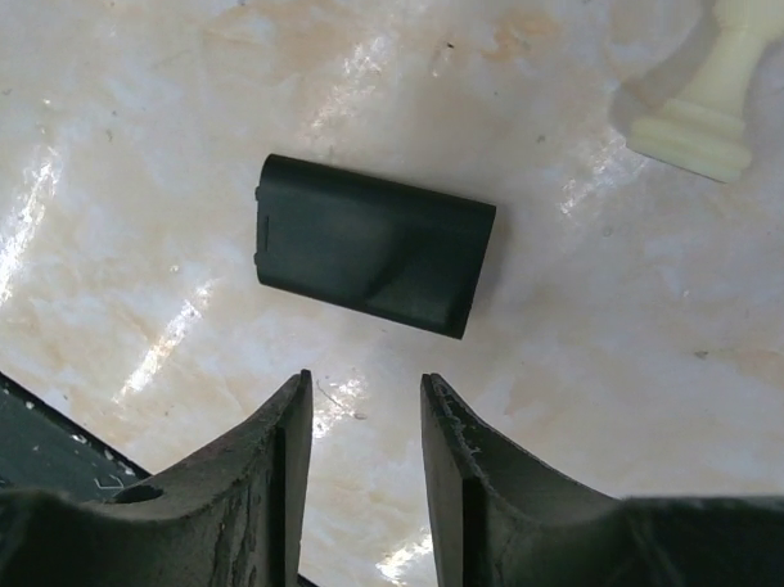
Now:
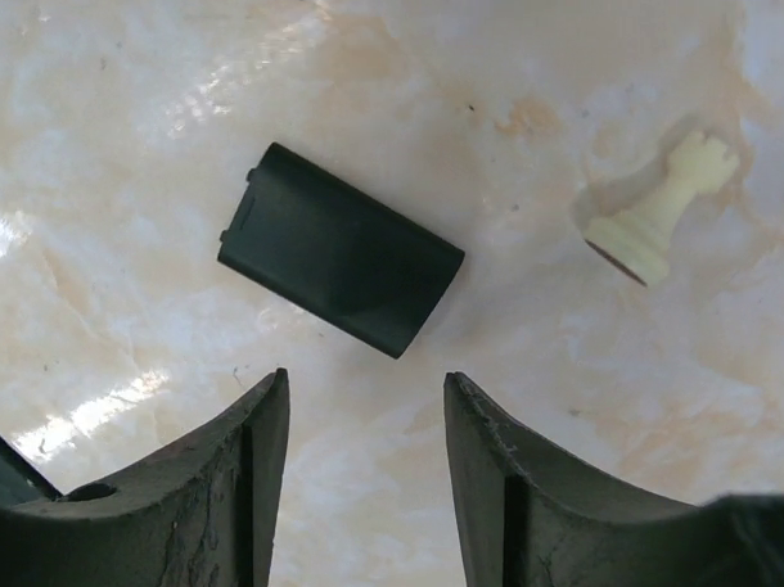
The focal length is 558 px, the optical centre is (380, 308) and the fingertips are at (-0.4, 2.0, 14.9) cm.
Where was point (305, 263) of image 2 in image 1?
[338, 265]
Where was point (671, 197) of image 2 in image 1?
[727, 61]
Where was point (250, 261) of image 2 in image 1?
[289, 277]
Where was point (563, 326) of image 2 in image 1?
[650, 256]
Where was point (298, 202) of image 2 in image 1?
[308, 205]
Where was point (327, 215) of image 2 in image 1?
[339, 209]
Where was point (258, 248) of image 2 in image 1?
[290, 261]
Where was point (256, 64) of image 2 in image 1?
[227, 85]
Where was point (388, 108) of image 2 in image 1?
[363, 79]
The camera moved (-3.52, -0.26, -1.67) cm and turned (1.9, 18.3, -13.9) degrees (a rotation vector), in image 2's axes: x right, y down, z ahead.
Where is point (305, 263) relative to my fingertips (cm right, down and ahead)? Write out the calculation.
In image 1: (338, 265)
Lens distortion: small
Without the rotation = (338, 265) rotated by (-1.9, -18.3, 13.9) degrees = (161, 249)
Shift in x = 161 - 305 = -144 px
Pixels from centre = 161 - 380 = -219 px
Depth = (focal length · move right - pixels from centre · move ahead) / shift = (558 · (-3.52) - (-219) · (-1.67)) / (-144) = (-1964.16 - 365.73) / (-144) = -2329.89 / (-144) = 16.2 cm
Right of the camera = (x - centre x) · depth / focal length = (305 - 380) · 16.2 / 558 = -2.2 cm
Down from the camera = (y - centre y) · depth / focal length = (263 - 308) · 16.2 / 558 = -1.3 cm
Offset = (right, down, depth) - fingertips = (-2.2, -1.3, 16.2) - (-0.4, 2.0, 14.9) = (-1.8, -3.3, 1.3) cm
Between the fingers? no
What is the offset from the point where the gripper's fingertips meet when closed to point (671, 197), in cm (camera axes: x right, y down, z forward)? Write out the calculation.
In image 1: (727, 61)
Lens distortion: small
Without the rotation = (727, 61) rotated by (-1.9, -18.3, 13.9) degrees = (551, 172)
Shift in x = 551 - 671 = -120 px
Pixels from centre = 551 - 380 = 171 px
Depth = (focal length · move right - pixels from centre · move ahead) / shift = (558 · (-3.52) - 171 · (-1.67)) / (-120) = (-1964.16 - (-285.57)) / (-120) = -1678.59 / (-120) = 14.0 cm
Right of the camera = (x - centre x) · depth / focal length = (671 - 380) · 14.0 / 558 = 7.3 cm
Down from the camera = (y - centre y) · depth / focal length = (197 - 308) · 14.0 / 558 = -2.8 cm
Offset = (right, down, depth) - fingertips = (7.3, -2.8, 14.0) - (-0.4, 2.0, 14.9) = (7.7, -4.8, -0.9) cm
Between the fingers? no
